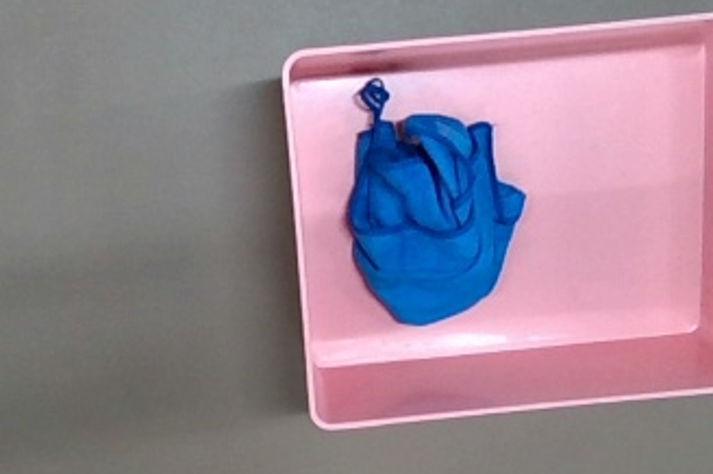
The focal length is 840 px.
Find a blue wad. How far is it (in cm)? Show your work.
Location: (433, 214)
Endpoints: (424, 323), (445, 116)
Size in the image = sqrt((445 - 424)^2 + (323 - 116)^2) = 208 px
Real size ≈ 15.2 cm
Depth = focal length * real size / size in the image = 840 * 15.2 / 208 = 61.4 cm
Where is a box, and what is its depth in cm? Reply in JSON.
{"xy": [651, 138], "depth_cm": 61.0}
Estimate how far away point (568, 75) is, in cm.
60.0
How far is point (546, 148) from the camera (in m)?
0.611
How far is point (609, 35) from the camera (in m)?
0.557
